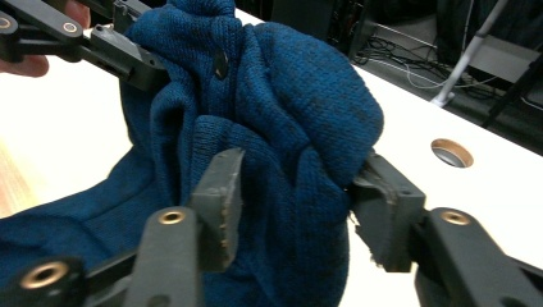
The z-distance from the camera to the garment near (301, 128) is 3.4in.
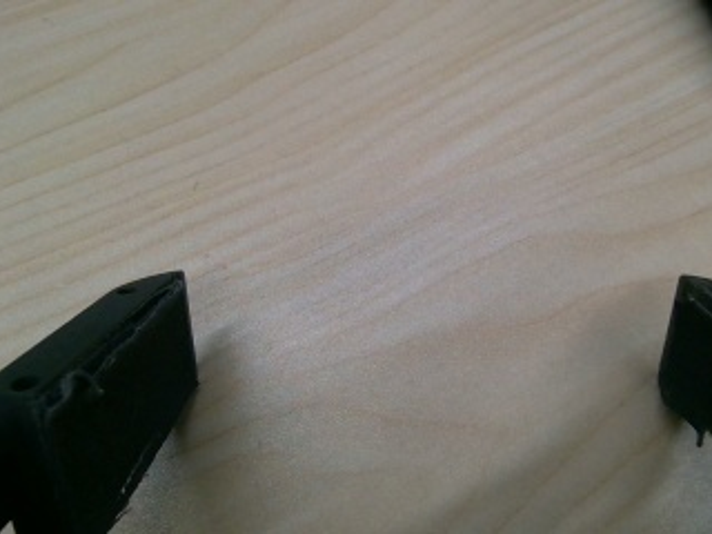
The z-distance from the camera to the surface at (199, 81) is 6.3in.
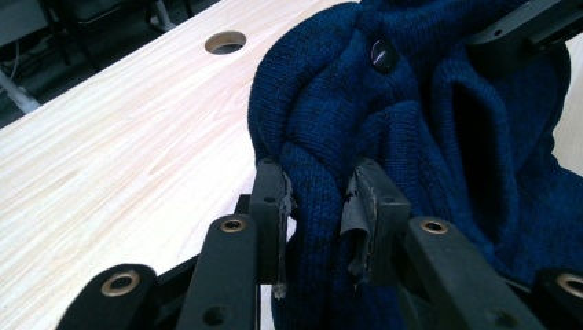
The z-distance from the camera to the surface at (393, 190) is 3.1in.
